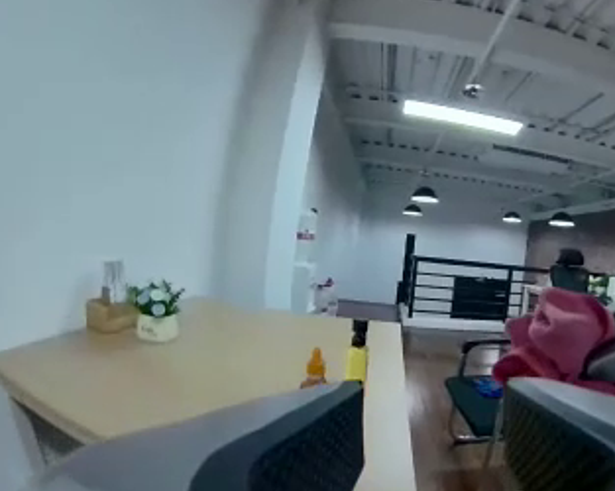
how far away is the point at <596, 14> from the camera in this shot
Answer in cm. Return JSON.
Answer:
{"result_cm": 102.8}
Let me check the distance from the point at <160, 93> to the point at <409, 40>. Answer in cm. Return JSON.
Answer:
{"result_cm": 170.3}
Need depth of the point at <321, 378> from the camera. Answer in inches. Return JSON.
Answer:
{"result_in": 19.3}
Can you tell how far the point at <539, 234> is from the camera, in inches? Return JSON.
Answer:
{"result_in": 155.7}
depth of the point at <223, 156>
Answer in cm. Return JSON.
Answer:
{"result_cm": 158.4}
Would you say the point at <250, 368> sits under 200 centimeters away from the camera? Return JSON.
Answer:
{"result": true}
